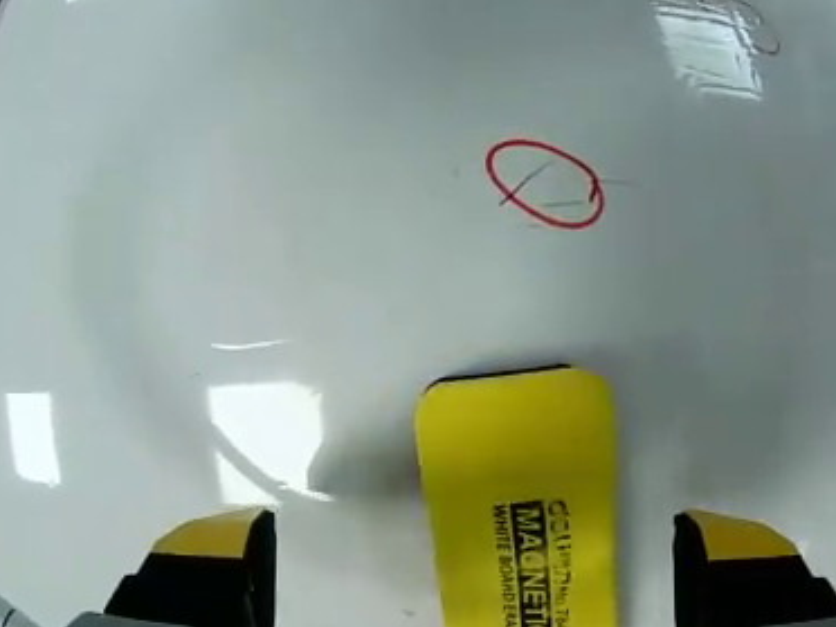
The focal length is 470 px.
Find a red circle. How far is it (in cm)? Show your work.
Position in the image: (531, 144)
Endpoints: (487, 153), (602, 211)
Size in the image = sqrt((602 - 487)^2 + (211 - 153)^2) = 129 px
Real size: about 4.1 cm
Distance from the camera = focal length * real size / size in the image = 470 * 4.1 / 129 = 14.9 cm
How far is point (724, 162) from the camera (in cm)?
14.6
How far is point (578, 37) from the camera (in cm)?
14.8
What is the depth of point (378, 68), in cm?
14.6
